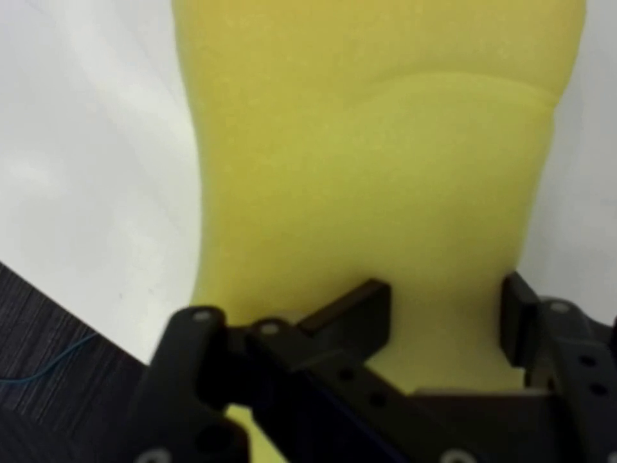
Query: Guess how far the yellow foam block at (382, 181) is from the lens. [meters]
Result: About 0.153 meters.
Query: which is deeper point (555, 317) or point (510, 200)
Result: Point (510, 200).
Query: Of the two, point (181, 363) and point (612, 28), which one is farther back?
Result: Point (612, 28).
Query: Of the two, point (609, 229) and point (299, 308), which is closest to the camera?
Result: Point (299, 308).
